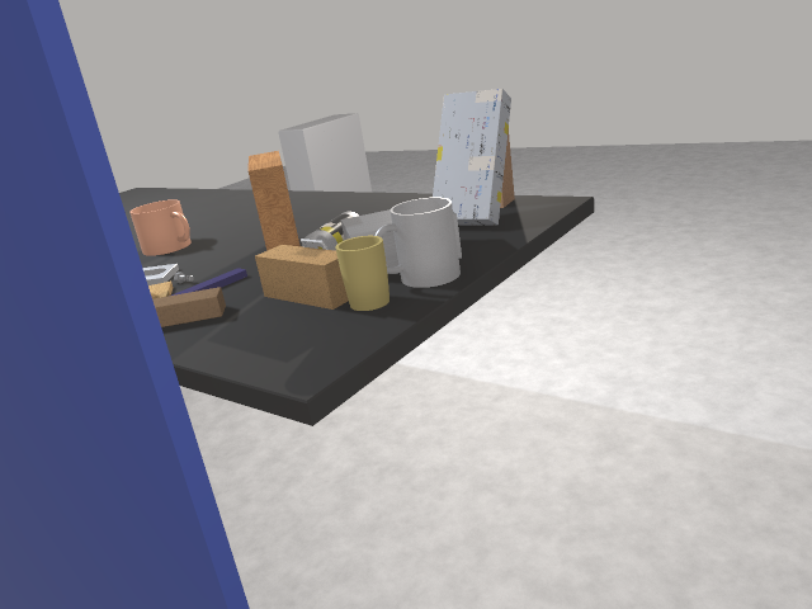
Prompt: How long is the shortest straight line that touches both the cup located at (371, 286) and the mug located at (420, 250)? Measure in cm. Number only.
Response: 0.5

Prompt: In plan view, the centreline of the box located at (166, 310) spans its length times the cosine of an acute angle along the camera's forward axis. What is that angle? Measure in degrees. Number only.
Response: 87

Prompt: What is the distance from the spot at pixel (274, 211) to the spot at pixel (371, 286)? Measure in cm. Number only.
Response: 28.3

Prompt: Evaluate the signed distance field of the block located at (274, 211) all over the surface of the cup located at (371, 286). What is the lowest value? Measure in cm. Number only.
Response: 21.0

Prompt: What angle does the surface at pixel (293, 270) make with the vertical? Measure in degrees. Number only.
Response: 0

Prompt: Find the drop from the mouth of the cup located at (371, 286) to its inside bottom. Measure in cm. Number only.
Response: 7.7

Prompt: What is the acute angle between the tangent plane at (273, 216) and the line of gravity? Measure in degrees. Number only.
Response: 0

